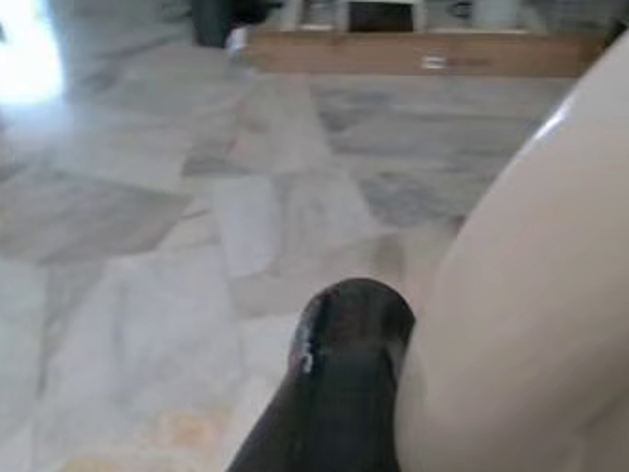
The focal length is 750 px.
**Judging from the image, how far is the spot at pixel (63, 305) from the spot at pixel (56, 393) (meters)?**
About 0.20 m apart.

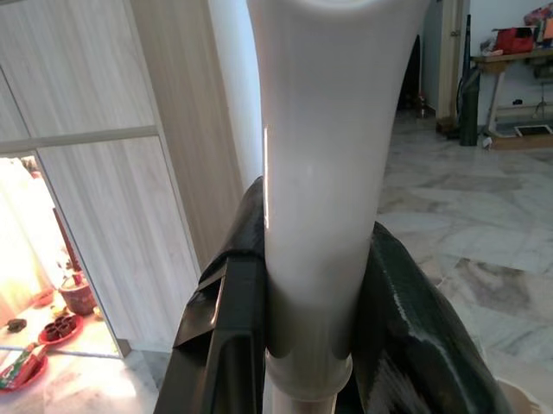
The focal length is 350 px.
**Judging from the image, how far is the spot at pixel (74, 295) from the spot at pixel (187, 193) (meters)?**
About 0.90 m apart.

